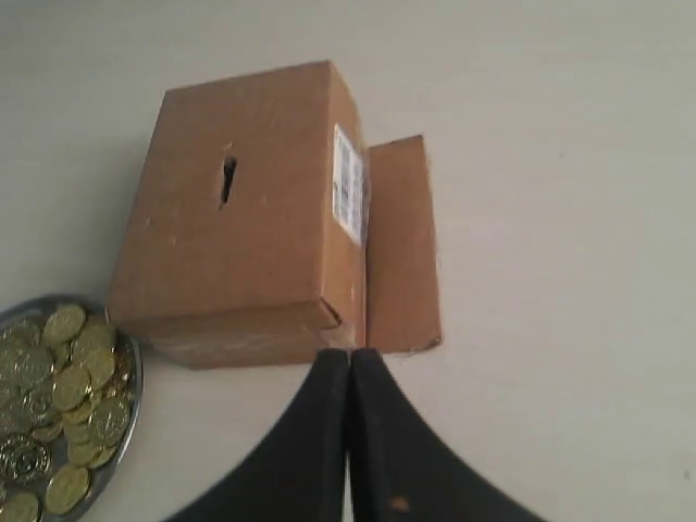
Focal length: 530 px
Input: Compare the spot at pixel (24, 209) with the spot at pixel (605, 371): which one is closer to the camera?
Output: spot at pixel (605, 371)
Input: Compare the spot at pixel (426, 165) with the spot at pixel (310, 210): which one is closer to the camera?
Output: spot at pixel (310, 210)
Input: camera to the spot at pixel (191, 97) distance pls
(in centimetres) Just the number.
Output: 40.5
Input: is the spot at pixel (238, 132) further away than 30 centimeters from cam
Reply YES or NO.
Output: YES
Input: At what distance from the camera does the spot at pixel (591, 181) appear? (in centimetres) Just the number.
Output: 39.9
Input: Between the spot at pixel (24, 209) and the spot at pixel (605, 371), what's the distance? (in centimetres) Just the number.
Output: 54.5
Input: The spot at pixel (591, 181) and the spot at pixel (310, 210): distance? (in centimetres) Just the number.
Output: 22.0
